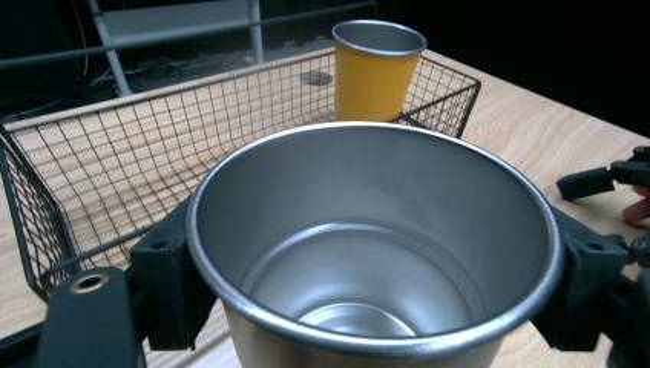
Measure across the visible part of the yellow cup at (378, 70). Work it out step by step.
Real size ≈ 6.8 cm
Opposite edges: (336, 70), (414, 70)
Size in the image = 414 − 336 = 78 px
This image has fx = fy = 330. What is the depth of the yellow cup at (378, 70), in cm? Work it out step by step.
Distance = focal length × real size / size in the image = 330 × 6.8 / 78 = 28.8 cm
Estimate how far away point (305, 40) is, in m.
2.41
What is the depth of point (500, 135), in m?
0.40
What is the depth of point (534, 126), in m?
0.42
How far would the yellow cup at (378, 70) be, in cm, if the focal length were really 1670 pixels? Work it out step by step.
Distance = focal length × real size / size in the image = 1670 × 6.8 / 78 = 145.6 cm
